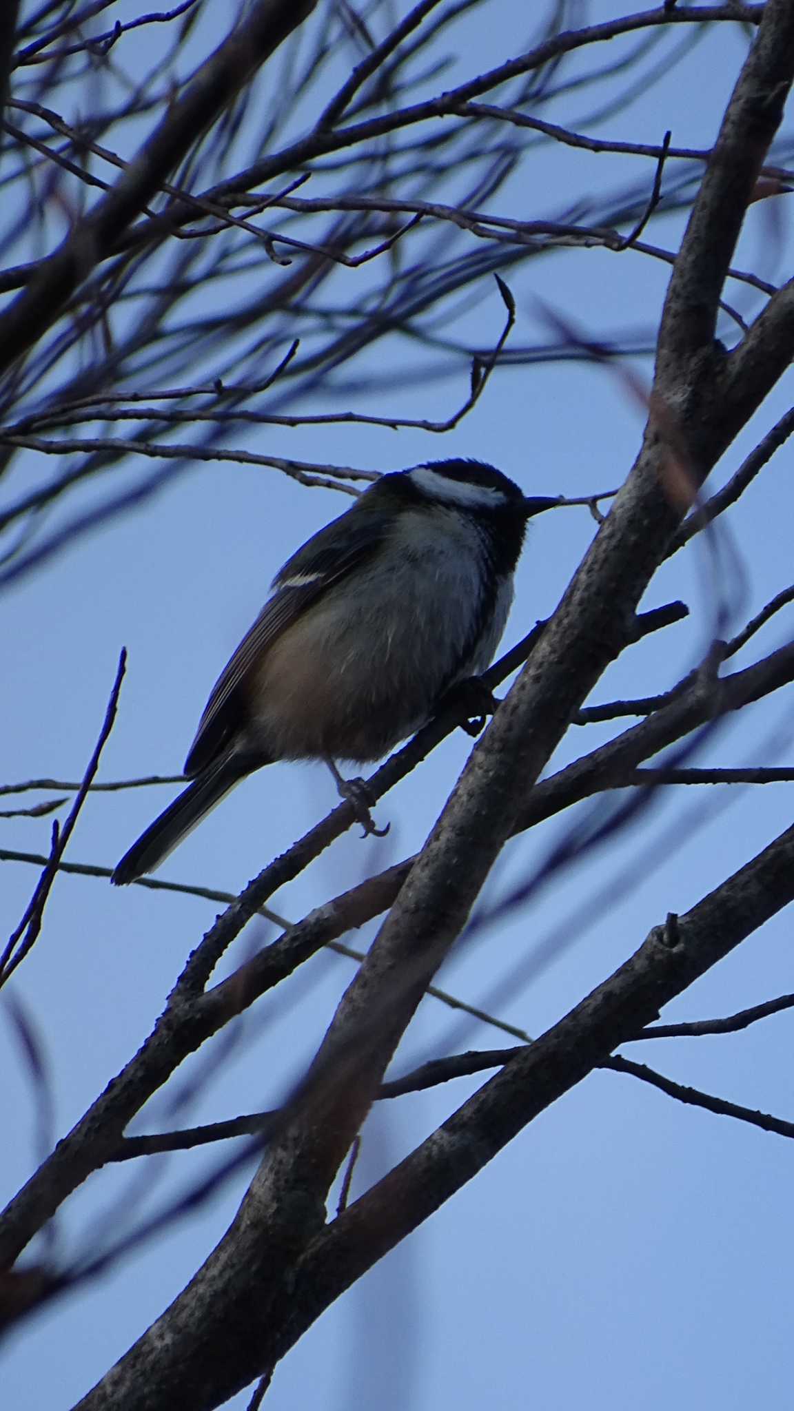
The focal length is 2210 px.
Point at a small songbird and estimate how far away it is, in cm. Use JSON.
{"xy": [358, 634], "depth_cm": 41.6}
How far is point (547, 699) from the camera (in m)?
0.25
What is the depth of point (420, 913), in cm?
24.6
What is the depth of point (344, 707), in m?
0.41
